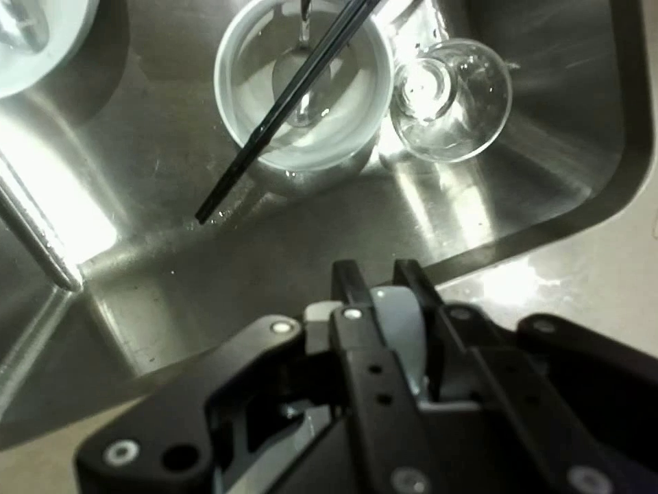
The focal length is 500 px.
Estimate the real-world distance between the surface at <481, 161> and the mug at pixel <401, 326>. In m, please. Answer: roughly 0.27 m
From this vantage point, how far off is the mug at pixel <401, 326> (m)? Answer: roughly 0.14 m
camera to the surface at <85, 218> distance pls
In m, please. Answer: roughly 0.41 m
